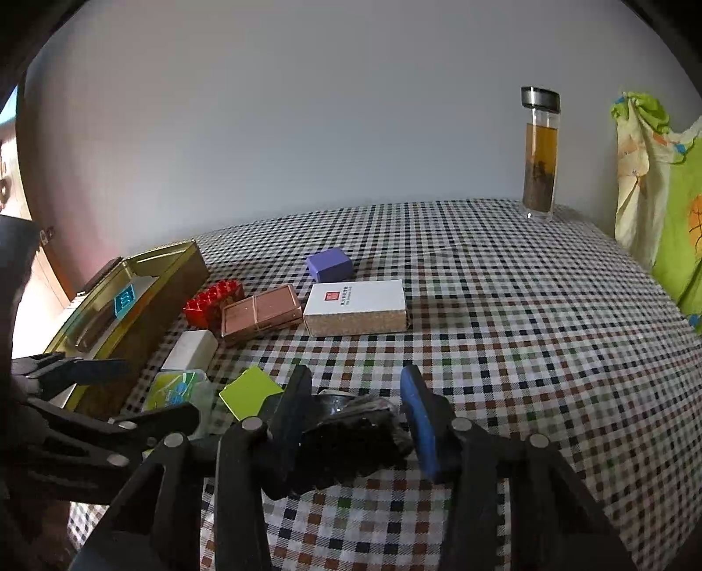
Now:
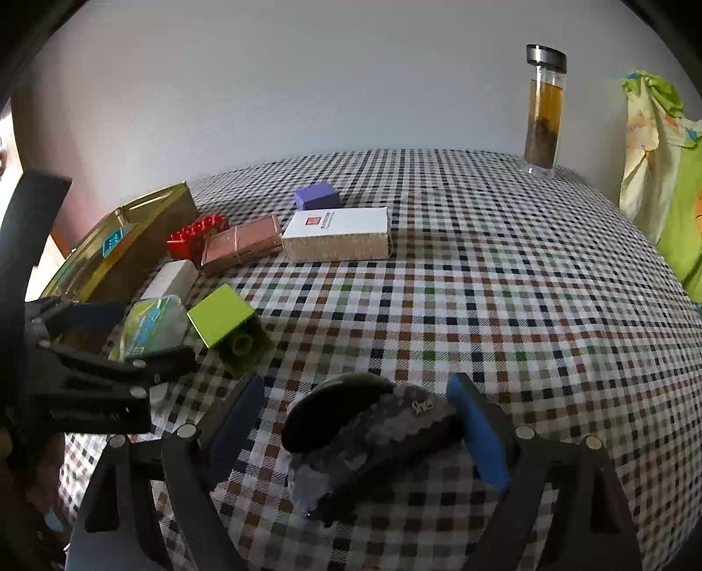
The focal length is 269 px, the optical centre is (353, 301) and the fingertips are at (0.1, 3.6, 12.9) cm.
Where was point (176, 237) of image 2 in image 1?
[193, 305]
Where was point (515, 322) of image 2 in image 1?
[525, 384]
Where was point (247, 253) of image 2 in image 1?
[268, 326]
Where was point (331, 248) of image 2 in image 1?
[352, 324]
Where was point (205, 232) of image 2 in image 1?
[222, 299]
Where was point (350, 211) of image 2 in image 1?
[366, 285]
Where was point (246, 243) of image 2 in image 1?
[266, 316]
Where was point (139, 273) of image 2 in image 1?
[154, 331]
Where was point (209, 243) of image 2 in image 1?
[226, 311]
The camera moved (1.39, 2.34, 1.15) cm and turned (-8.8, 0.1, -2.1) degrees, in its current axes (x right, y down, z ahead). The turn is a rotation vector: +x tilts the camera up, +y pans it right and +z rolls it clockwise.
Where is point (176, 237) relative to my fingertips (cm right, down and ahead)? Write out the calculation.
Same point in image 1: (193, 305)
Lens distortion: too large to triangulate
Estimated depth ≈ 20.4 cm
Right of the camera ≈ -16.3 cm
Down from the camera ≈ -5.9 cm
From the fingertips = (right, down, depth) - fingertips = (-16.3, -5.9, 20.4) - (0.1, 3.6, 12.9) = (-16.4, -9.5, 7.5) cm
Between the fingers? no
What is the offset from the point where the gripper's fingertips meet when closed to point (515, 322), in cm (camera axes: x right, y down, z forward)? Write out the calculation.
Same point in image 1: (525, 384)
Lens distortion: too large to triangulate
Estimated depth ≈ 14.0 cm
Right of the camera ≈ 9.7 cm
Down from the camera ≈ 1.3 cm
From the fingertips = (right, down, depth) - fingertips = (9.7, 1.3, 14.0) - (0.1, 3.6, 12.9) = (9.6, -2.3, 1.1) cm
Between the fingers? no
